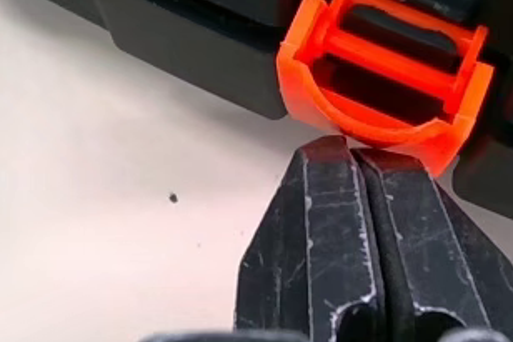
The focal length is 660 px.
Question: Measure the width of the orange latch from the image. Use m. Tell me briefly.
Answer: Around 0.028 m, I'd say.

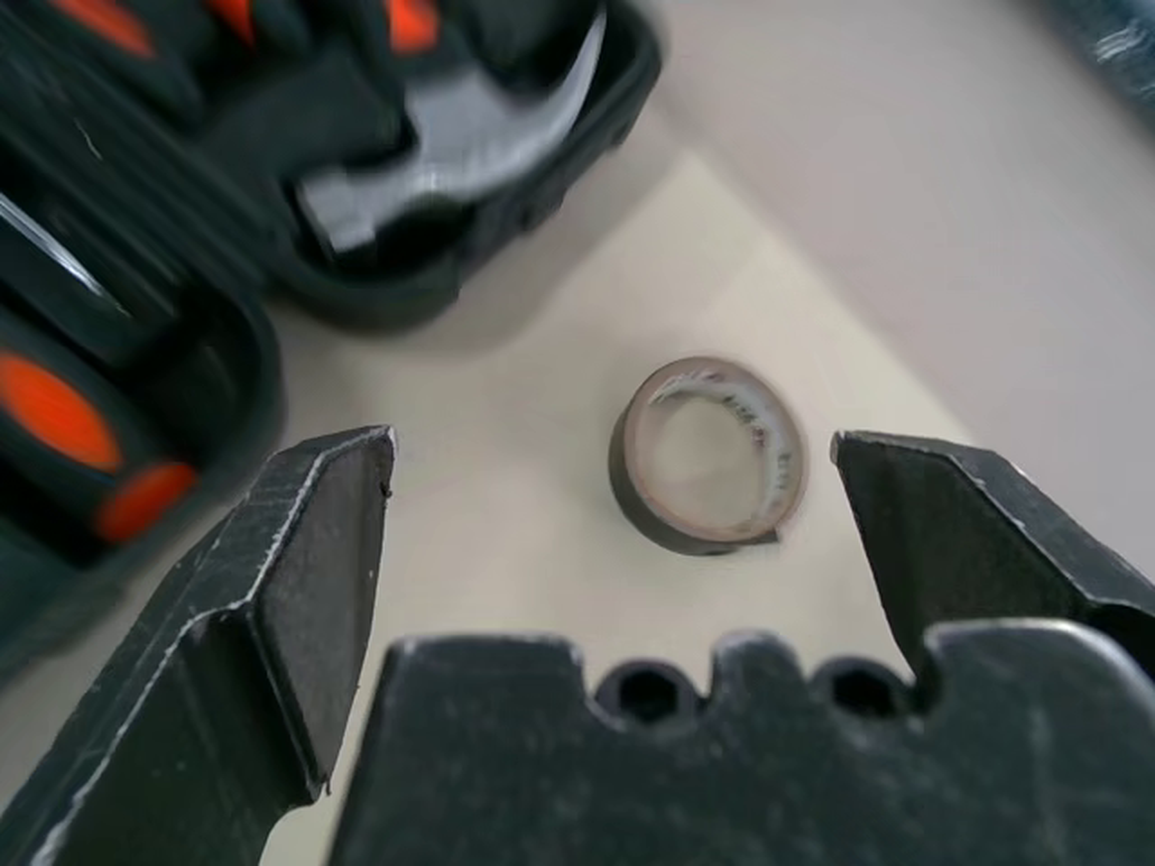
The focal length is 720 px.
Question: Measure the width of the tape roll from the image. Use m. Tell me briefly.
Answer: Around 0.050 m, I'd say.

